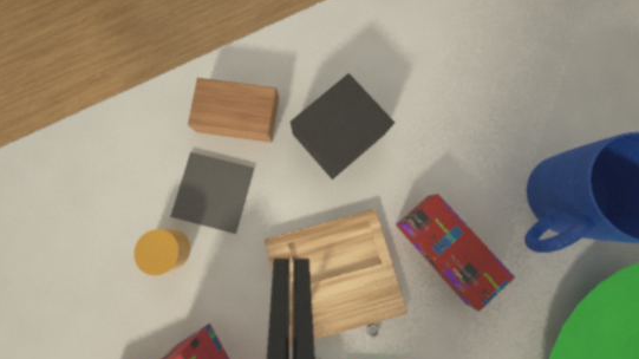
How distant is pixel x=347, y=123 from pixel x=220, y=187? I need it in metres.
0.130 m
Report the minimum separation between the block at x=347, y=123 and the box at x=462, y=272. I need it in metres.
0.066 m
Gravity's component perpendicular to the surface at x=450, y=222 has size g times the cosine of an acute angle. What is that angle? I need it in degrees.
0°
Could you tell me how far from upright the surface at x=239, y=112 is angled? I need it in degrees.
90°
